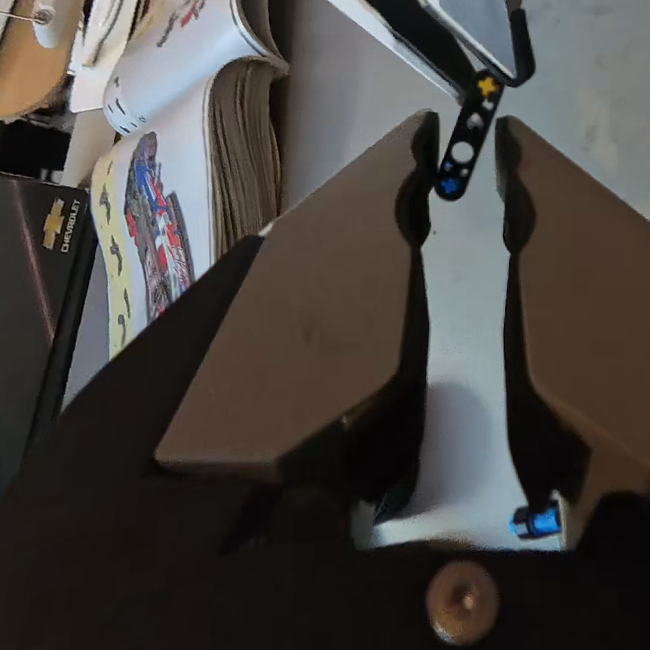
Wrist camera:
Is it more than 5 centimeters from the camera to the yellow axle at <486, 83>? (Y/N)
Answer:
Y
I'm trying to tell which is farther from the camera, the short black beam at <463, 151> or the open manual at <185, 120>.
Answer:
open manual
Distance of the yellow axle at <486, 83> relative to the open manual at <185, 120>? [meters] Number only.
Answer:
0.227
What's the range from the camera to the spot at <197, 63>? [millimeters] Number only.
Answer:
348
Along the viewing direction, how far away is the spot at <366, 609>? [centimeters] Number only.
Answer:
5.7
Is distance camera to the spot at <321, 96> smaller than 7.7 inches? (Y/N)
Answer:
N
